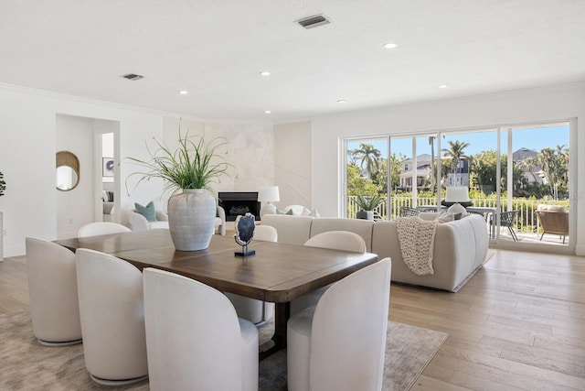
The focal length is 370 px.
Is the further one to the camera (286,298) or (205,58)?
(205,58)

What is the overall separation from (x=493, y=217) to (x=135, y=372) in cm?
611

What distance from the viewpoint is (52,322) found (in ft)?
8.05

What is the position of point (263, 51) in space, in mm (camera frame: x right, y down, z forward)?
(-311, -1549, 4035)

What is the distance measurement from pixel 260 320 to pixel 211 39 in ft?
8.80

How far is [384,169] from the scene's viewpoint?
298 inches

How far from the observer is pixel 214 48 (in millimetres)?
3947

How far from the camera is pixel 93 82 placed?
5.25 m

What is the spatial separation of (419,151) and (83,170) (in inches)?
265

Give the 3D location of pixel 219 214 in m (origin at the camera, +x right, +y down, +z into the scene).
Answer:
(-1.35, 0.36, 6.93)

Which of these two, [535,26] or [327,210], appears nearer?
[535,26]

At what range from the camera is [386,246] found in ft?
13.4

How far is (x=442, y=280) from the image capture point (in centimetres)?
375

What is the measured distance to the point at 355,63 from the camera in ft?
14.7

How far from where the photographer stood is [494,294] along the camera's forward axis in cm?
367

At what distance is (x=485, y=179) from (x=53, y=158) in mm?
7150

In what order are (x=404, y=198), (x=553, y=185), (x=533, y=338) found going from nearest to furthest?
1. (x=533, y=338)
2. (x=553, y=185)
3. (x=404, y=198)

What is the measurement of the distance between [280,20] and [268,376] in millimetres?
2790

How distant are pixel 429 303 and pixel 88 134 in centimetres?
732

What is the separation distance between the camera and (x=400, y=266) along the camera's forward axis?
13.2 ft

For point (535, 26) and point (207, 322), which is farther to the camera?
point (535, 26)

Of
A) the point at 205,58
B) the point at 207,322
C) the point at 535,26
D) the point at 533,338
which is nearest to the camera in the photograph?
the point at 207,322

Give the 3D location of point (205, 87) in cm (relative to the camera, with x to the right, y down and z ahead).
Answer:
(-130, -161, 558)
